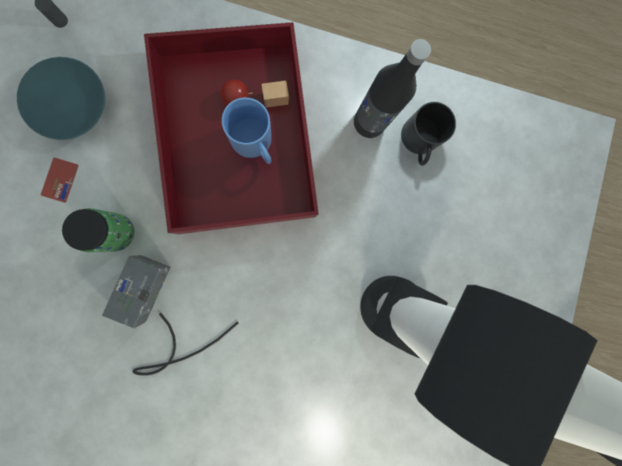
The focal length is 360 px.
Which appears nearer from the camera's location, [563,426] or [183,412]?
[563,426]

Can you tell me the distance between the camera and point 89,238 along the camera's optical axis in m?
0.635

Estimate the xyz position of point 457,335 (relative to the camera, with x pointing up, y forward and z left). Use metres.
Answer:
(-0.089, 0.309, -0.128)

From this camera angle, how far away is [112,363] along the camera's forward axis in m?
0.749

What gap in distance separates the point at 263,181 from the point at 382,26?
119.5cm

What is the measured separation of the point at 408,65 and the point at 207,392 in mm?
737

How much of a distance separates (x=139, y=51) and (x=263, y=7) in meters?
0.961

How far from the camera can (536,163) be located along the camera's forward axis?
84.1 centimetres

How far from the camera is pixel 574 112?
85.4 cm

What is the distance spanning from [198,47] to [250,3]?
3.152ft

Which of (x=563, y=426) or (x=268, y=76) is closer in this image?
(x=563, y=426)

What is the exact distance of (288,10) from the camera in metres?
1.536

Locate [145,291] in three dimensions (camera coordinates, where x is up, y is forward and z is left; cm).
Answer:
(-11.6, 69.9, 32.5)

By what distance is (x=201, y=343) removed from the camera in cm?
76.5

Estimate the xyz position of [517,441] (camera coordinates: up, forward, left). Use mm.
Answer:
(-155, 263, -153)

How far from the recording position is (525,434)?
264mm

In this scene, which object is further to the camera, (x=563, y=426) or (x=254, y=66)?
(x=254, y=66)

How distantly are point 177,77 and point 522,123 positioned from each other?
799 millimetres

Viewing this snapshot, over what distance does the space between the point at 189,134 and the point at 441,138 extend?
560 millimetres

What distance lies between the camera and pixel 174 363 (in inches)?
29.76

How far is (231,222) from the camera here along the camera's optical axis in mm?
705
